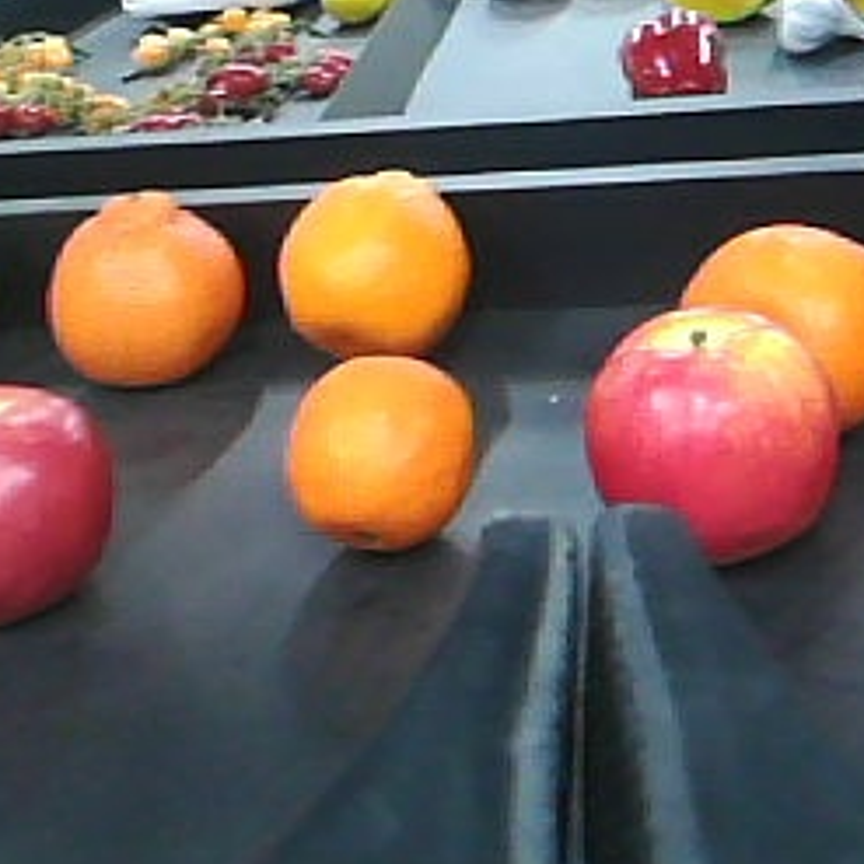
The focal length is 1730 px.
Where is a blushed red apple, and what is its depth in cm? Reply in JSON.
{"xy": [711, 421], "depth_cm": 57.8}
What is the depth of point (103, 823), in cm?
56.7
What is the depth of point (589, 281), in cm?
82.9
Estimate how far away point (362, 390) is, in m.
0.64
